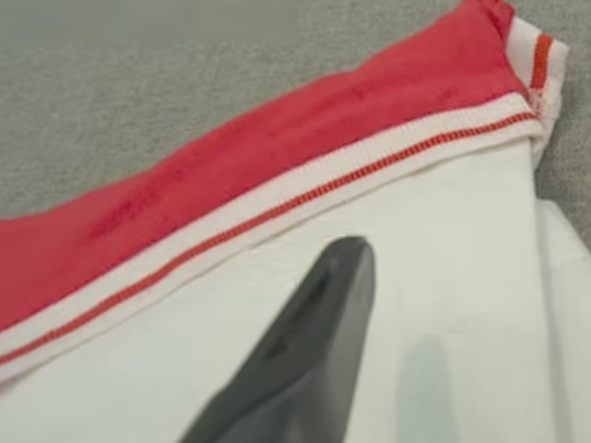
Less than 71 mm from the camera: is that where the white panel @ (x=492, y=442) is? No
Tell me how far it is between the white panel @ (x=492, y=442) and pixel (x=529, y=171). About 57 mm
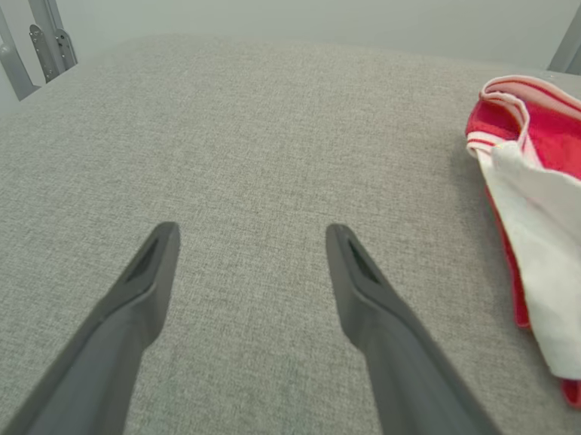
Less than 200 mm from the camera: is that where pixel (x=549, y=389) is? Yes
Tell me how far it is between pixel (x=507, y=390) and pixel (x=90, y=247). About 196 mm
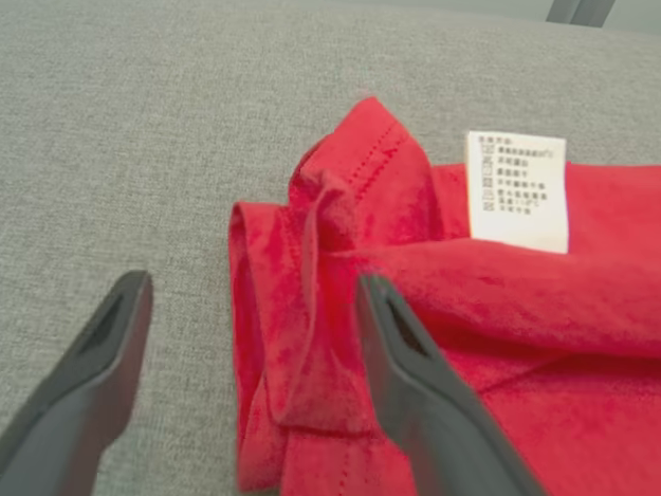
Less than 600 mm from the camera: is that where pixel (x=42, y=36) is? Yes
Tell me how far it is between pixel (x=395, y=41) and pixel (x=17, y=377). About 264 mm
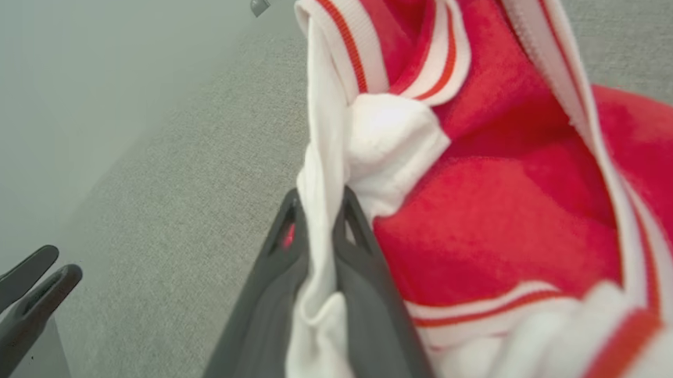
Less than 800 mm from the camera: is that where pixel (x=208, y=130) is? Yes
Tell me how far it is between pixel (x=145, y=372) and pixel (x=206, y=134). About 196 mm
